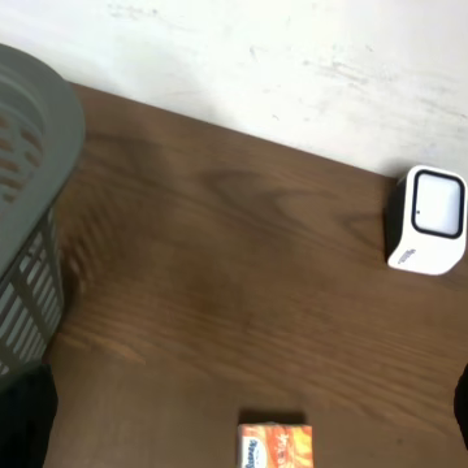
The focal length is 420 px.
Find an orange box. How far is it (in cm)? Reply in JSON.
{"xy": [277, 446], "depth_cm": 40.5}
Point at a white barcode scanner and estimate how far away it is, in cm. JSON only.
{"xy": [427, 207], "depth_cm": 53.5}
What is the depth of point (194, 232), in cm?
53.4
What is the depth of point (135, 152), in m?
0.576
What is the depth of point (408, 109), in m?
0.542
